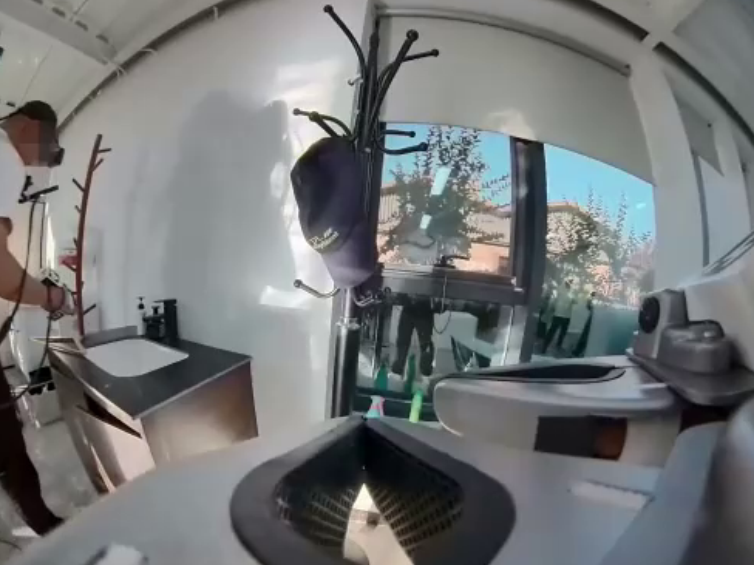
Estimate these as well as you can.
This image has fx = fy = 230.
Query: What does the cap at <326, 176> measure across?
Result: 10.9 cm
